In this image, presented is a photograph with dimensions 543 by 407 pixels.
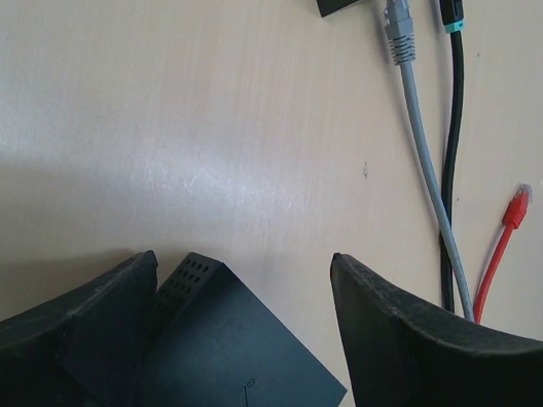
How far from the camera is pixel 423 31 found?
25.2cm

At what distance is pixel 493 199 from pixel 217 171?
244 millimetres

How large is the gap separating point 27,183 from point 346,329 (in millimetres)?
113

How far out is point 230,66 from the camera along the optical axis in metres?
0.172

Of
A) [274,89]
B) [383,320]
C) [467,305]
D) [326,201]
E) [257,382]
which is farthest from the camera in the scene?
[467,305]

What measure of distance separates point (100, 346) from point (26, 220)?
0.060 meters

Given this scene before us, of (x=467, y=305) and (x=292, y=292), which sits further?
(x=467, y=305)

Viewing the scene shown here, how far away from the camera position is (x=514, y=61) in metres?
0.324

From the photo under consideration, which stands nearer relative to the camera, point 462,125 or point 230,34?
point 230,34

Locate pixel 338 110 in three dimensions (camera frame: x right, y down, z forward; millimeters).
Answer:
(35, -48, 211)

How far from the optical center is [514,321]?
351 millimetres

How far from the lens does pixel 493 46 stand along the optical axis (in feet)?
0.995

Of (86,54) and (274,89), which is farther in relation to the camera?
(274,89)

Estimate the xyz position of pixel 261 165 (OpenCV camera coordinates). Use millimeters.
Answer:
(-5, -17, 184)

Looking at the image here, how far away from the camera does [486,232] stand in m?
0.312

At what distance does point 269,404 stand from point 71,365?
0.108 m

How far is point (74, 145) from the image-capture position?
0.136 m

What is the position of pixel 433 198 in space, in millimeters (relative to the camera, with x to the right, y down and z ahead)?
(102, -3, 257)

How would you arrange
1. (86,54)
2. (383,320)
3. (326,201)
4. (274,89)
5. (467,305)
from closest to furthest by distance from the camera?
(383,320) < (86,54) < (274,89) < (326,201) < (467,305)

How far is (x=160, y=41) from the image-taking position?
153mm

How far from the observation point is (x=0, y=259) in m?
0.124

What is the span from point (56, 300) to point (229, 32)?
12.7 centimetres

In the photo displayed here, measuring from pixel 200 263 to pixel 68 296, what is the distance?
0.199 feet
